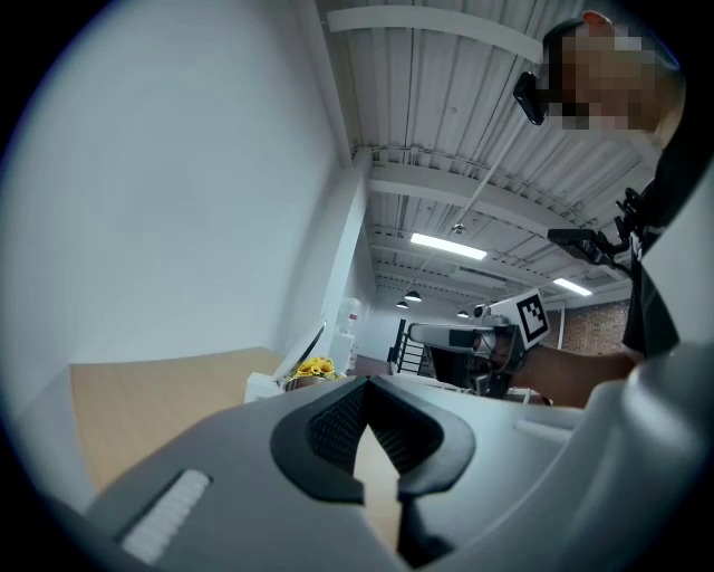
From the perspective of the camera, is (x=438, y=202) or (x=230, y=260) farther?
(x=438, y=202)

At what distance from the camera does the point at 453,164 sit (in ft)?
5.27

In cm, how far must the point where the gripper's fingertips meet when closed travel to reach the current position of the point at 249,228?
95.8

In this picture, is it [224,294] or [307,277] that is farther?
[307,277]

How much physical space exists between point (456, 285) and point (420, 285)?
37.62 inches

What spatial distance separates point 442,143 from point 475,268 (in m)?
2.73

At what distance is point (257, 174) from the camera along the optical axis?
2.341 ft

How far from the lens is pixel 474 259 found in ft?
10.76

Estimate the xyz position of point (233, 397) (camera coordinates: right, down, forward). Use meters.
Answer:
(-0.408, 0.356, 0.415)

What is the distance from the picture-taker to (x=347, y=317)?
203.6cm

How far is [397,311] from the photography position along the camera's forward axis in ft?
14.54

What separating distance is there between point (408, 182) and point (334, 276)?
141.0 cm

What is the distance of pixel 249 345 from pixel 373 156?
93.72 inches

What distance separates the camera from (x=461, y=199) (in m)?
1.66

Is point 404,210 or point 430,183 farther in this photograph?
point 404,210

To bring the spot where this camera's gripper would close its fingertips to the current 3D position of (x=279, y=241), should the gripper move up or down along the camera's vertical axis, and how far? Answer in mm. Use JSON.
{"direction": "up", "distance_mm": 354}

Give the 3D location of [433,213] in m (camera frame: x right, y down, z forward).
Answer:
(1.253, -1.248, 2.588)

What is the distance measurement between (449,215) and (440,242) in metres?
0.68

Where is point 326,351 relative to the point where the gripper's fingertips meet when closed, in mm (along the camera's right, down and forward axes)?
(-334, 577, 1480)

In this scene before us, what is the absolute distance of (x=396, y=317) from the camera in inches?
172.95

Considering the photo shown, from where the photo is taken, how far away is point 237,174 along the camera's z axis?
0.60m

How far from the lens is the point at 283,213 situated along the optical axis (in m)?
1.00

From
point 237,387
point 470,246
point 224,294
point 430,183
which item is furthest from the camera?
point 470,246

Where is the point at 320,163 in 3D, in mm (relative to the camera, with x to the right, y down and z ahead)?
(-330, -1063, 1237)

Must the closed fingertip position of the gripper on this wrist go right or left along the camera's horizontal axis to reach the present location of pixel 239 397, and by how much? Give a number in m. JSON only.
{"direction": "left", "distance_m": 0.400}

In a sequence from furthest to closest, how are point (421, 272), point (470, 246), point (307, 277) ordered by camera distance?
point (421, 272) > point (470, 246) > point (307, 277)

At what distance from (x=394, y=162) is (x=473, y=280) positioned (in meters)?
3.31
